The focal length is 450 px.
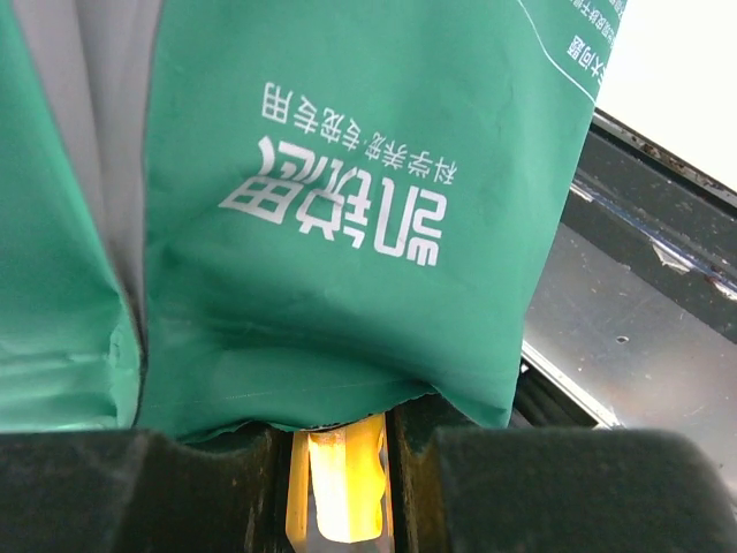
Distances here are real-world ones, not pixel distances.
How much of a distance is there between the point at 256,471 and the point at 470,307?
0.174 ft

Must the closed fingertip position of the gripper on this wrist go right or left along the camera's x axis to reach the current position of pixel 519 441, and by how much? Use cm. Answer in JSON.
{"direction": "right", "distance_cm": 1.8}

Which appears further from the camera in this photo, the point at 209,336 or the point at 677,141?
the point at 677,141

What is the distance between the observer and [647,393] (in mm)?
595

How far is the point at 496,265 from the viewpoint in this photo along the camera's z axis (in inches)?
3.93

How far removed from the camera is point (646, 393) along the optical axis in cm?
59.5

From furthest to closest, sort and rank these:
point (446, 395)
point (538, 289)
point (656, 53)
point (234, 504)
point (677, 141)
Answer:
1. point (538, 289)
2. point (677, 141)
3. point (656, 53)
4. point (446, 395)
5. point (234, 504)

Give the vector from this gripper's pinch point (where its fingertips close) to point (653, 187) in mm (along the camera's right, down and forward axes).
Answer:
(223, -90, 195)

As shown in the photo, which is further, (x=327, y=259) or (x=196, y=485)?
(x=327, y=259)

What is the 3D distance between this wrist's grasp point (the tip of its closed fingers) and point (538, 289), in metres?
0.523

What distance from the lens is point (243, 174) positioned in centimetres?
7.4

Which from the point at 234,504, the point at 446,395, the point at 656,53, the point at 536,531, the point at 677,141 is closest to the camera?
the point at 536,531

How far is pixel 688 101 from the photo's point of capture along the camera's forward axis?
0.902ft

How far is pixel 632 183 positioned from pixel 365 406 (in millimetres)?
353

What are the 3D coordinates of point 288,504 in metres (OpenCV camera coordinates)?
(-0.018, 0.049, 0.099)

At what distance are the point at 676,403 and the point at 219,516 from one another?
2.139 ft

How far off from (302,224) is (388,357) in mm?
33

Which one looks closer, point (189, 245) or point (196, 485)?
point (196, 485)

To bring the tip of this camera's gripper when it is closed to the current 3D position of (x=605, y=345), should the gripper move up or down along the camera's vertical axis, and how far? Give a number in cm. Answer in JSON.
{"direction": "down", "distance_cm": 6.6}

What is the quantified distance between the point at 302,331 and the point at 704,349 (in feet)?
1.615

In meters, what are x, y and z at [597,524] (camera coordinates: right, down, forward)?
(0.015, 0.016, 0.029)

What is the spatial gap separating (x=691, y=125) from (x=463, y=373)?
0.286m

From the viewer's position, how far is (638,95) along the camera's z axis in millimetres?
296

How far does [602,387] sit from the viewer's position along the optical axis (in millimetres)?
692

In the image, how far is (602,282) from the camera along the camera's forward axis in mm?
484

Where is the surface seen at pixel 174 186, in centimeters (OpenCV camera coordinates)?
(-3.1, -1.5, 7.1)

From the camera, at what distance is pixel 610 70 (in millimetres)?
299
